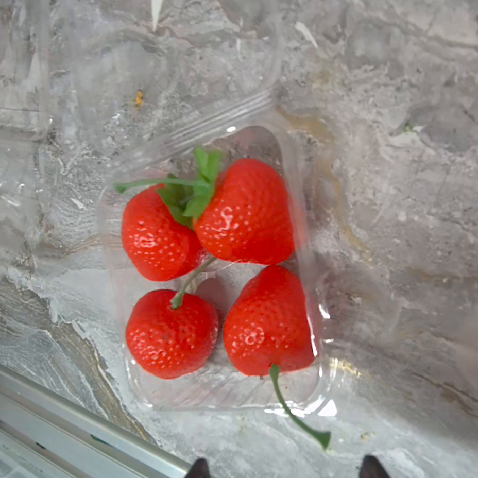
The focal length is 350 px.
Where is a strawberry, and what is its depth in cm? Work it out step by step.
Location: (248, 211)
Opposite edges: (214, 194), (294, 241)
Apparent span = √((294 − 214)² + (241 − 194)²) = 93 px
Actual span ≈ 3.5 cm
Distance from the camera = focal length × actual span / apparent span = 350 × 3.5 / 93 = 13.2 cm
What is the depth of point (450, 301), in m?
0.130
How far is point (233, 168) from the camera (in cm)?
12.5
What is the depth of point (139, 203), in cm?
14.3
